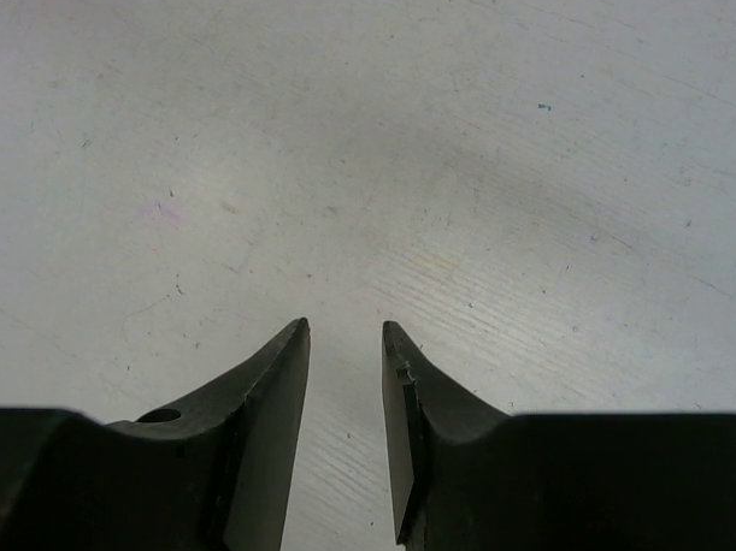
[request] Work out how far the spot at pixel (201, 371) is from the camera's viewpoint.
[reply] Approximately 0.254 metres.
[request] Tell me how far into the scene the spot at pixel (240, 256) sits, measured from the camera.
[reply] Approximately 0.263 metres.
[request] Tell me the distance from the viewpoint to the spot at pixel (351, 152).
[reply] Approximately 0.267 metres.
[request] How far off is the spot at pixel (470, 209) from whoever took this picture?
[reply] Approximately 0.254 metres.
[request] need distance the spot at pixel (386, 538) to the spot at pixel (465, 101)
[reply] Approximately 0.236 metres.
